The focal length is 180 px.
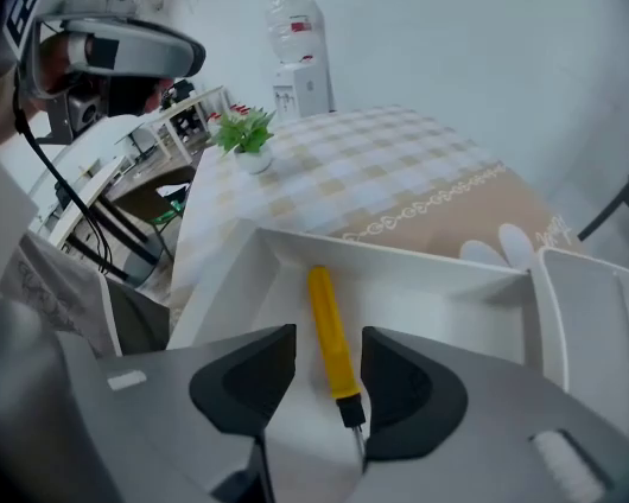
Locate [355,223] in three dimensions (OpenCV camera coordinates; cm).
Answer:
(4.7, -3.2, 20.2)

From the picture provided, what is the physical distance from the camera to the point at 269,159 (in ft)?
0.90

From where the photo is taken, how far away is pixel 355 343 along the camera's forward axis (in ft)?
0.44

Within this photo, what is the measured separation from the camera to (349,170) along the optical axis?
256 millimetres

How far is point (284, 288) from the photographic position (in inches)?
6.68

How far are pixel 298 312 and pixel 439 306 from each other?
0.12 m

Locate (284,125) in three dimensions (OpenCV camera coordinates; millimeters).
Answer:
(-83, -319, 395)

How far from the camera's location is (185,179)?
2.835 feet

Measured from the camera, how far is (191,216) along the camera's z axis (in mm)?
252

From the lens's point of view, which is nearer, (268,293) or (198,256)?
(268,293)

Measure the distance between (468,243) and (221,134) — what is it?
0.36m

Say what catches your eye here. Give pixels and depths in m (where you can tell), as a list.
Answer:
- container (430, 292): 0.137 m
- screwdriver (332, 341)

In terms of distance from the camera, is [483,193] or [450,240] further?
[483,193]

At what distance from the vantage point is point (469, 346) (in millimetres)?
108

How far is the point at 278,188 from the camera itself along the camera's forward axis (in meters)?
0.26

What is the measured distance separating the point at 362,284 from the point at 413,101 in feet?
3.47

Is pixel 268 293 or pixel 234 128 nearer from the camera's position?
pixel 268 293

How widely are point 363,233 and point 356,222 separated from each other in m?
0.02
